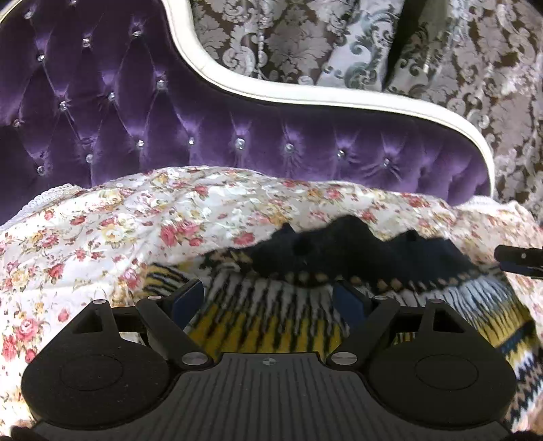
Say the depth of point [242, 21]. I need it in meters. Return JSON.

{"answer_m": 0.336}

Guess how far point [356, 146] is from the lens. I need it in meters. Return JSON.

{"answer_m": 0.418}

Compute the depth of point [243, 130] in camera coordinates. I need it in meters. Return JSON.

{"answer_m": 0.418}

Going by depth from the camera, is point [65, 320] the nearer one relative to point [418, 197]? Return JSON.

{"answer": true}

